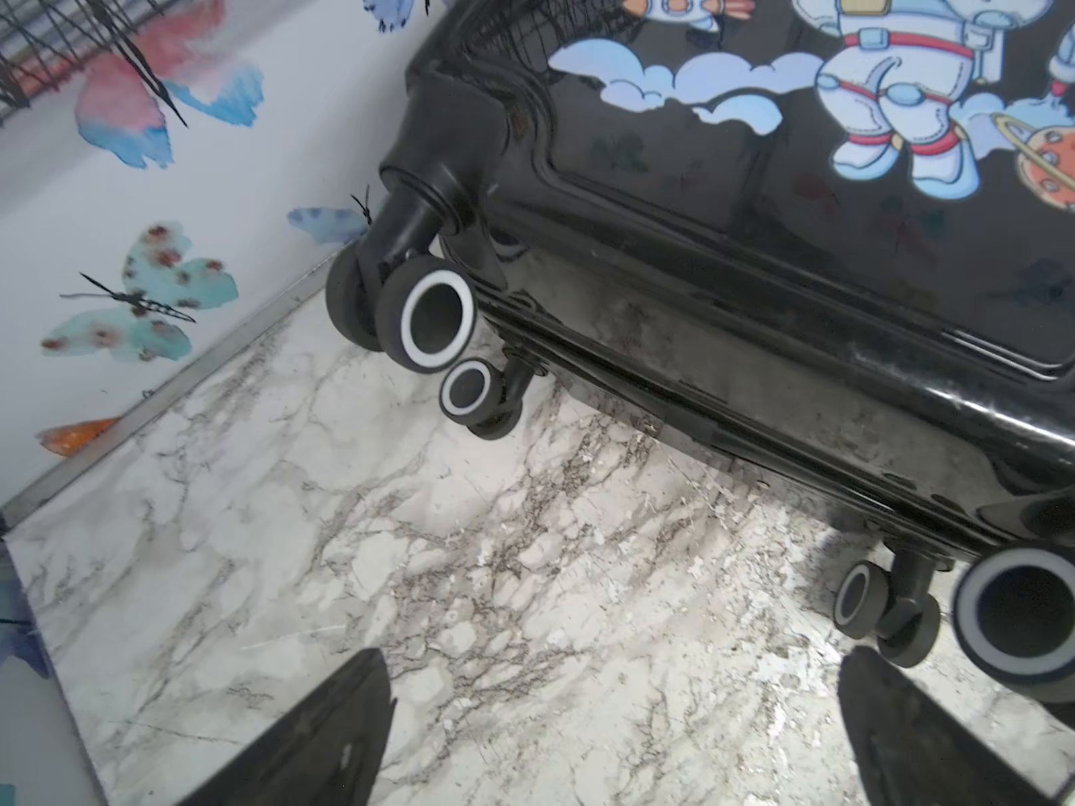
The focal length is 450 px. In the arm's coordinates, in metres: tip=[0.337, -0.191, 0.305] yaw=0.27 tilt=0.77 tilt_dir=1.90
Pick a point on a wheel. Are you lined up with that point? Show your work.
Wheel: at (1045, 619)
Spot straight below the gripper: (622, 583)
Gap right in the image ≈ 0.158 m
Gap up in the image ≈ -0.001 m
Image right, in the arm's axes = (cos(yaw), sin(yaw)) = (cos(0.27), sin(0.27)) = (0.964, 0.267)
Image up, in the arm's axes = (-sin(yaw), cos(yaw)) = (-0.267, 0.964)
Move = gap right × image right + gap up × image up = 0.158 × (0.964, 0.267) + (-0.001) × (-0.267, 0.964) = (0.153, 0.041) m
Goal = tip + move = (0.337, -0.191) + (0.153, 0.041) = (0.490, -0.150) m
Length of the move = √(0.153² + 0.041²) = 0.158 m
Lined up (within 0.02 m)? 0.158 ≥ 0.02, so no
